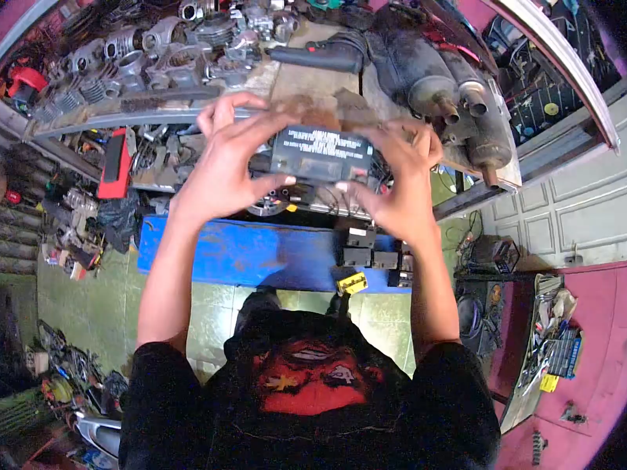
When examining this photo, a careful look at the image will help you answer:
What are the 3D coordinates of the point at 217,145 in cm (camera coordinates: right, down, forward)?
(-9.6, -9.1, 21.9)

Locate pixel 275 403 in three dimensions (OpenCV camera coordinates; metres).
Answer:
(-0.044, 0.216, 0.253)

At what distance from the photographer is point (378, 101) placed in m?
0.450

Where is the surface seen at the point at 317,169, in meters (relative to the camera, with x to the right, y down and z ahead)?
(0.005, -0.075, 0.273)

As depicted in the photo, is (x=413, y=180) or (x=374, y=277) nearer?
(x=413, y=180)

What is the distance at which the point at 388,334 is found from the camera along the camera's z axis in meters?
1.452

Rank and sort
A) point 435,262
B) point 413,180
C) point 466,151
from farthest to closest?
point 466,151
point 435,262
point 413,180

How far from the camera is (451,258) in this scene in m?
1.652

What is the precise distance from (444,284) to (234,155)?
31.6 centimetres

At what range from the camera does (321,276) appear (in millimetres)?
970

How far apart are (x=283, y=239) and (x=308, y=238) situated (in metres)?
0.104

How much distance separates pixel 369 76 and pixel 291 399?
636 mm

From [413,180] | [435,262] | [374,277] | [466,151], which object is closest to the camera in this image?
[413,180]

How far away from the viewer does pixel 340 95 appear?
434 mm

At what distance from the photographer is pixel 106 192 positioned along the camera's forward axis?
818mm

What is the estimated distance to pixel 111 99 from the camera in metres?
0.339

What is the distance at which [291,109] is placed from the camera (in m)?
0.416

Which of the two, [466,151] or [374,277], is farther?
[374,277]

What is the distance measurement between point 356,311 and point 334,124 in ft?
4.312

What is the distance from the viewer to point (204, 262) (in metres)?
0.903

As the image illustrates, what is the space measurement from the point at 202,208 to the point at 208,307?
1289 mm

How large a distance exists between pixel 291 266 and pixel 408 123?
778 millimetres
